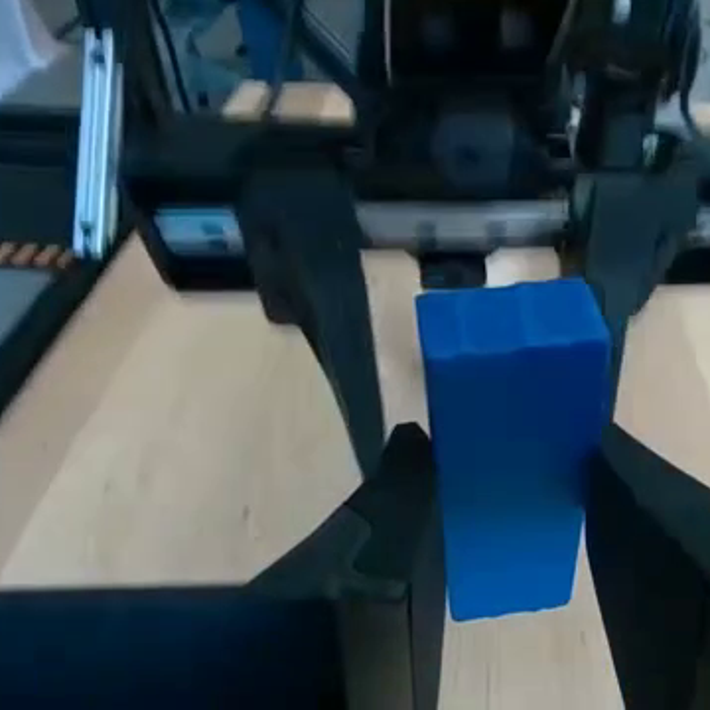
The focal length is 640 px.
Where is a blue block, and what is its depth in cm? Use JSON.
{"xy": [515, 342], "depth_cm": 7.9}
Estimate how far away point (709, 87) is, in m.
2.736
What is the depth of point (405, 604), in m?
0.058
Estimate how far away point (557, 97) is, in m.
0.172
